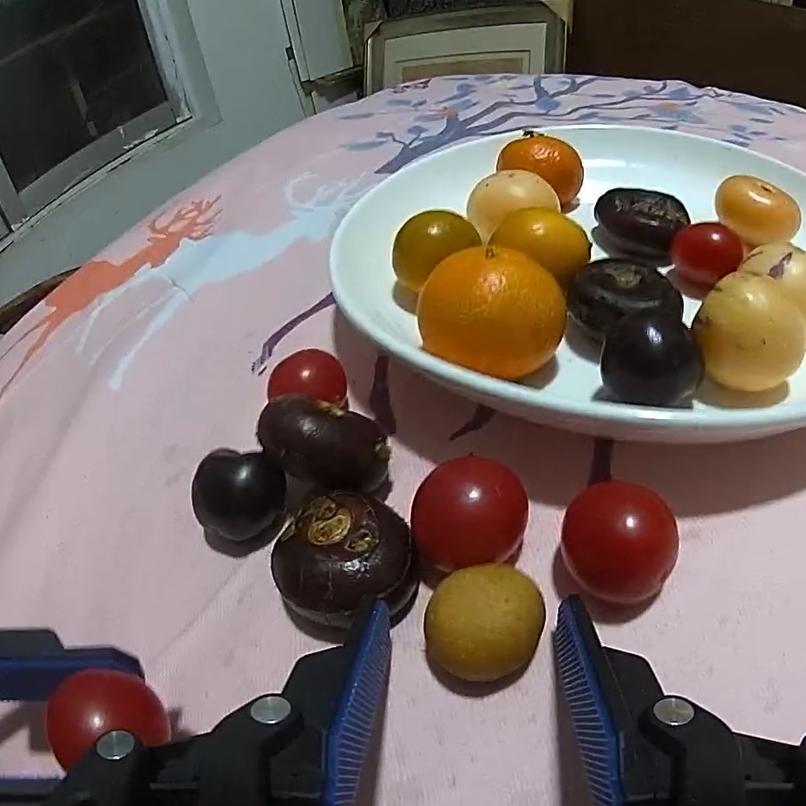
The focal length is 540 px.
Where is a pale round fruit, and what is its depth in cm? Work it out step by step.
Position in the image: (482, 621)
Opposite edges: (425, 631), (546, 615)
Size in the image = √((546 - 425)² + (631 - 615)²) = 122 px
True size ≈ 2.8 cm
Depth = focal length × true size / size in the image = 540 × 2.8 / 122 = 12.4 cm
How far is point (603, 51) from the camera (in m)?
1.003
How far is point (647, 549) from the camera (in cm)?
11.8
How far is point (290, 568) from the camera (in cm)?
13.2
